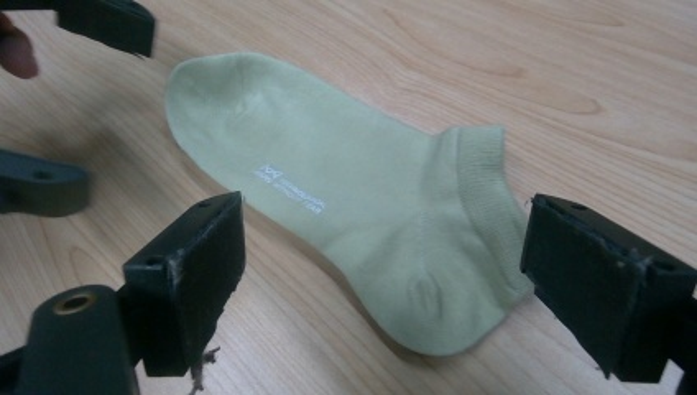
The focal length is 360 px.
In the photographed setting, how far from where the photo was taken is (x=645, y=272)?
61mm

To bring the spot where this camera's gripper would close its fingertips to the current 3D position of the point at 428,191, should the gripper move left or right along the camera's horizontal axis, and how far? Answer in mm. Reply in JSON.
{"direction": "right", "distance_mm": 26}

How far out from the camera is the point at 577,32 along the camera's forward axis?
0.203 metres

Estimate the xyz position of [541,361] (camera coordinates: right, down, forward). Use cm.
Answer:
(7.1, 6.0, 13.0)

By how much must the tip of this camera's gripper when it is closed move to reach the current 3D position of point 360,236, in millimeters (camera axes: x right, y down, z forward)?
(-3, 10, 38)

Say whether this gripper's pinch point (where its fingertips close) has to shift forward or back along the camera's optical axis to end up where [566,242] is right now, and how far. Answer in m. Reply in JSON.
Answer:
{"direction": "back", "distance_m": 0.033}

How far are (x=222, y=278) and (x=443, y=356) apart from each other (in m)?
0.094

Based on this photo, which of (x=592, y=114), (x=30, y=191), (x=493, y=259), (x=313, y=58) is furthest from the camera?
(x=313, y=58)

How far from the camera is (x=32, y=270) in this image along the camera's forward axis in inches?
6.96

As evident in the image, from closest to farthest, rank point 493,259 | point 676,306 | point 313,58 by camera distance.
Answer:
1. point 676,306
2. point 493,259
3. point 313,58

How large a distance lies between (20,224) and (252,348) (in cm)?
15.2

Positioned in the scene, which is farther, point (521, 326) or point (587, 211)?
point (521, 326)

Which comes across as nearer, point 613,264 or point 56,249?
point 613,264

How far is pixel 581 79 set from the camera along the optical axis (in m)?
0.187

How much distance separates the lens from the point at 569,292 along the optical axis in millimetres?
79

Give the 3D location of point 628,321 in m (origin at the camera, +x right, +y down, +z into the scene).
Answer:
(0.051, 0.023, 0.064)

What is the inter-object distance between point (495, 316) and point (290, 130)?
0.134m

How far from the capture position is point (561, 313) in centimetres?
8.2

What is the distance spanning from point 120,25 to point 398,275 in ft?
0.575

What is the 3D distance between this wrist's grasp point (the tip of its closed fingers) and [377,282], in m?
0.041

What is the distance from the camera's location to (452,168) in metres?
0.151

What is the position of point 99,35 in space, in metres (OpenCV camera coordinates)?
(-0.122, -0.079, 0.174)

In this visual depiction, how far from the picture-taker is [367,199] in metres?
0.161

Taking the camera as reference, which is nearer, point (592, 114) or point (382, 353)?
point (382, 353)

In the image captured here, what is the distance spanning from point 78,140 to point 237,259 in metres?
0.191

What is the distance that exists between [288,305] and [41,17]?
0.319 m

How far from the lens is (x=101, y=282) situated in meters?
0.169
